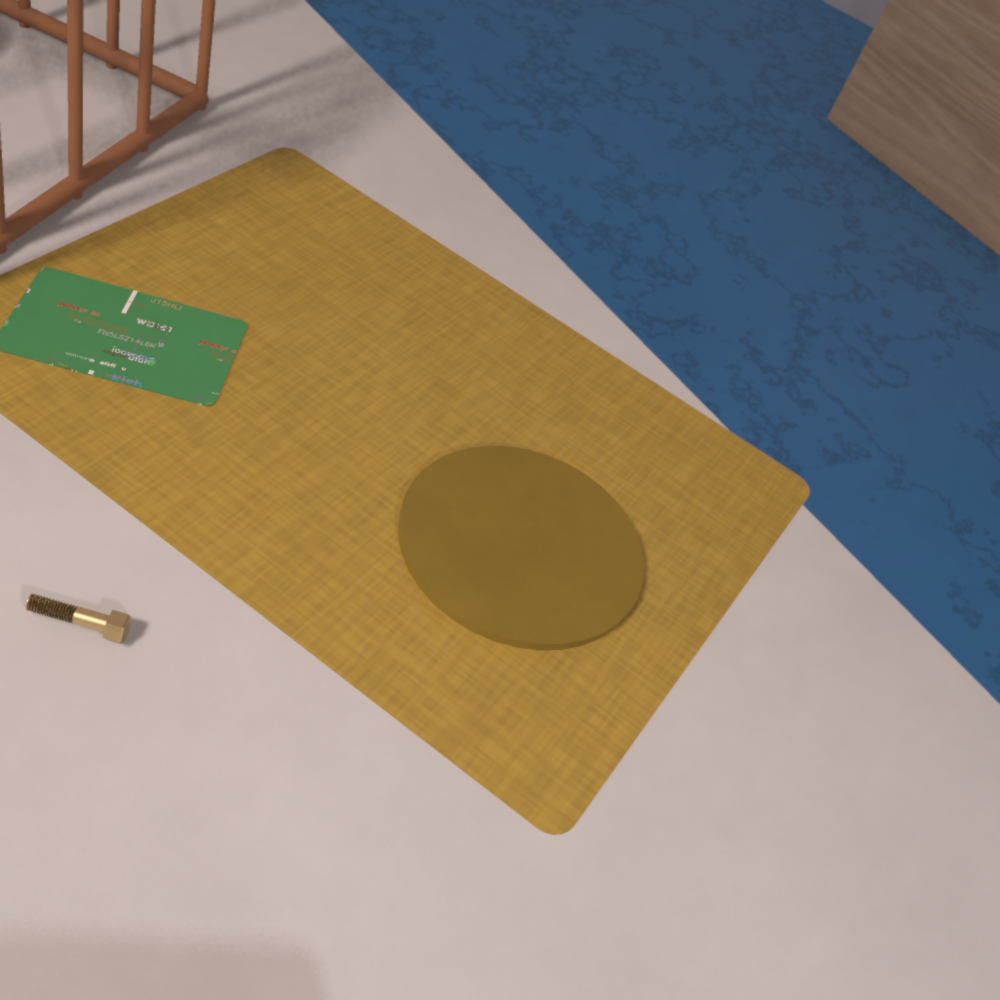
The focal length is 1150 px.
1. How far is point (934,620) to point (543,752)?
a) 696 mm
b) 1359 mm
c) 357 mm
b
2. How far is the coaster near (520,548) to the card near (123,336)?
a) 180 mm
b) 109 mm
a
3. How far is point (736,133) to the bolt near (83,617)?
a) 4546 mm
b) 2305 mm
b
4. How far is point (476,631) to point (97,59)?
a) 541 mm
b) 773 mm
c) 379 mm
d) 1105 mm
c
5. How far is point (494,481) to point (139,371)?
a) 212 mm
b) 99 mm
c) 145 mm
c
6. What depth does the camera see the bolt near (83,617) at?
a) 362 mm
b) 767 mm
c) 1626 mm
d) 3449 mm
a
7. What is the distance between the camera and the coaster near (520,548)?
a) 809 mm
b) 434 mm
b
